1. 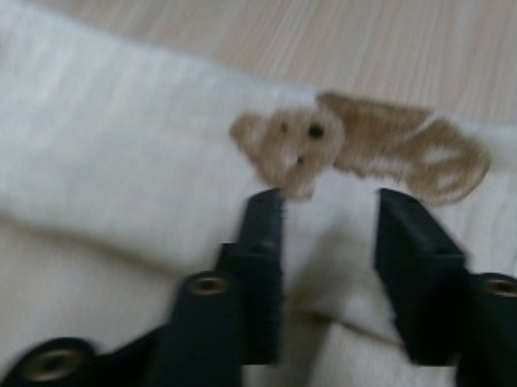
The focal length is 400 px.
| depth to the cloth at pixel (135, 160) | 14.2 centimeters |
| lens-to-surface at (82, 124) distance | 14.7 centimeters |
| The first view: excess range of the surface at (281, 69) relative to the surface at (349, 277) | 3.4 centimeters |
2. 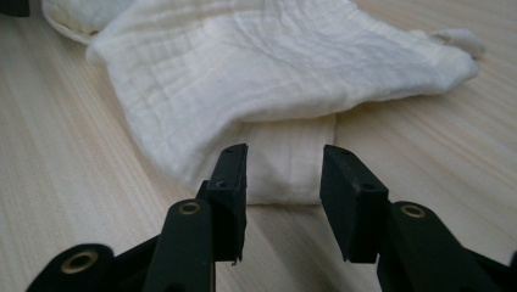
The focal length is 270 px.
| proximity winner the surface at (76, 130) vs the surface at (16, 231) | the surface at (16, 231) |
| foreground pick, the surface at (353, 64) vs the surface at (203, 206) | the surface at (203, 206) |
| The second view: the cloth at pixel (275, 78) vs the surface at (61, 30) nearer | the cloth at pixel (275, 78) |
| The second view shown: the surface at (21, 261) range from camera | 12.0 centimeters |
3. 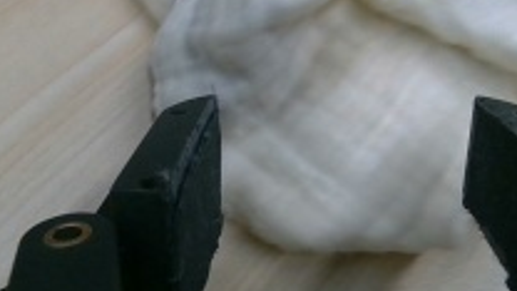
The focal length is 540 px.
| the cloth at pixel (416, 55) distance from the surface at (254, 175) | 3.9 centimeters |
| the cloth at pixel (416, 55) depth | 10.3 centimeters |
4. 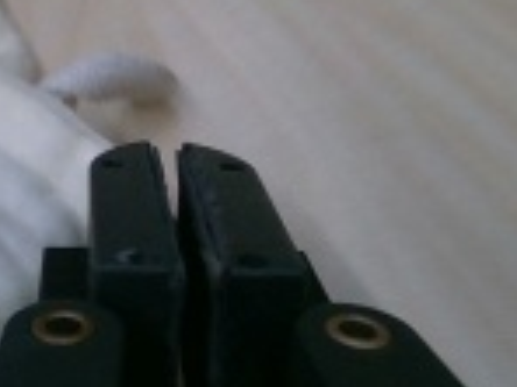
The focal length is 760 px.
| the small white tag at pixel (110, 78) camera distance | 12.0 centimeters |
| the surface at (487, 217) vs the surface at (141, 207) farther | the surface at (487, 217) |
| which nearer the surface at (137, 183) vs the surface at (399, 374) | the surface at (399, 374) |
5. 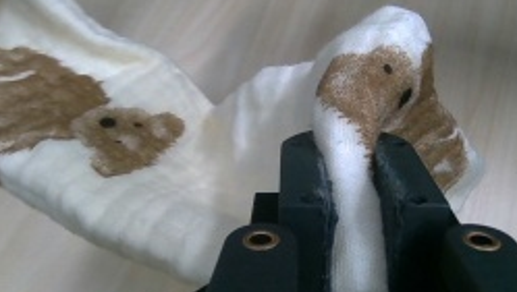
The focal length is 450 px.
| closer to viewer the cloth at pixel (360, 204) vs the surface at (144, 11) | the cloth at pixel (360, 204) |
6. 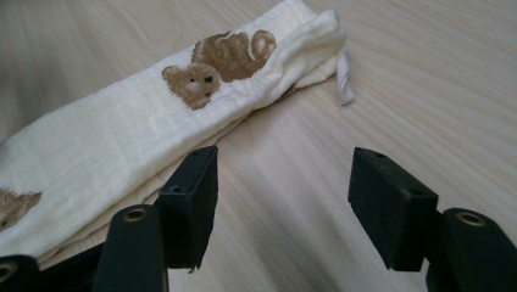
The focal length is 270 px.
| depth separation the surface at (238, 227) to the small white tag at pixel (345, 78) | 3.7 centimeters |
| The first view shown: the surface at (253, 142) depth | 14.7 centimeters |
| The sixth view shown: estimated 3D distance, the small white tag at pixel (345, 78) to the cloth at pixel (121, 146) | 13.8 centimeters |
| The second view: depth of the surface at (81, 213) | 12.7 centimeters |
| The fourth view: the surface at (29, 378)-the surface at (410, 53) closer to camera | the surface at (29, 378) |
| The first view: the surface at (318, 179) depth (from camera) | 14.2 centimeters |
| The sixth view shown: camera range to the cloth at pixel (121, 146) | 14.4 centimeters |
